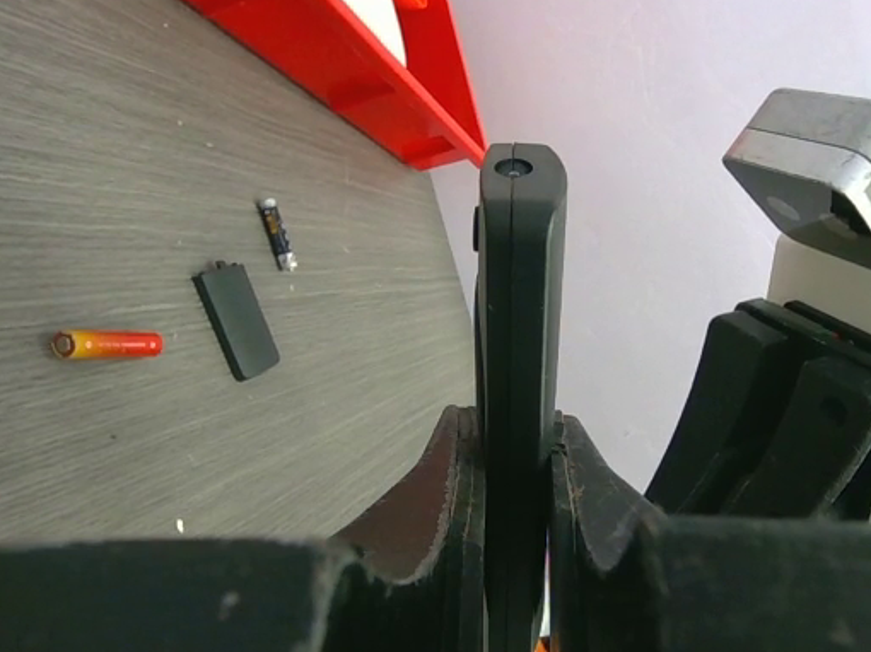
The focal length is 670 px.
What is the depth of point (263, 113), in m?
0.426
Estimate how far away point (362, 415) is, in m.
0.451
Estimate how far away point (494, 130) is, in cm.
78.5
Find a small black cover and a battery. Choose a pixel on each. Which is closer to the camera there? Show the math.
Small black cover: pixel (226, 291), depth ≈ 33.3 cm
Battery: pixel (74, 343), depth ≈ 23.3 cm
Compare the depths: 23.3 < 33.3
Closer: battery
